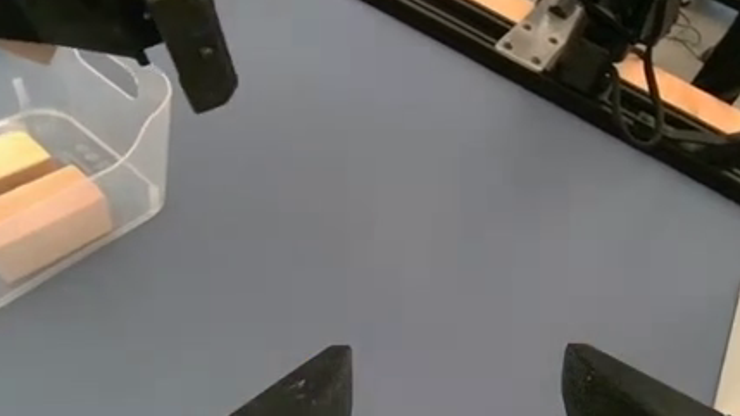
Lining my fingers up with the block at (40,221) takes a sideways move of 18.7cm left.
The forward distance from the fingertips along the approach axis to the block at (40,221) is 16.3cm.
